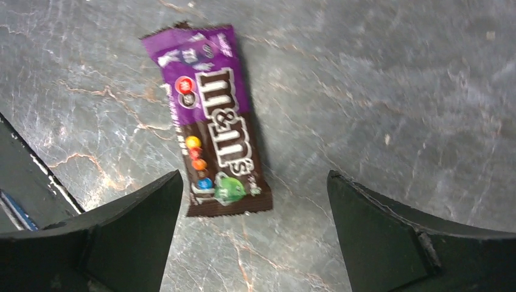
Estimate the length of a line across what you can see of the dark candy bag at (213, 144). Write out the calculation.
True span: about 13.2 cm
Opposite edges: (185, 24), (229, 214)
Apparent span = sqrt((229 - 185)^2 + (214 - 24)^2) = 195 px
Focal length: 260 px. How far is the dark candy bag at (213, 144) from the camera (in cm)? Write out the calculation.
Depth = focal length * true span / apparent span = 260 * 13.2 / 195 = 17.6 cm
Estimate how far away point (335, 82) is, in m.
0.168
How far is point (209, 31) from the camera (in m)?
0.174
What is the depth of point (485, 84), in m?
0.143
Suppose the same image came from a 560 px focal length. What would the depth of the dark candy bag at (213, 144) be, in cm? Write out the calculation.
Depth = focal length * true span / apparent span = 560 * 13.2 / 195 = 37.9 cm
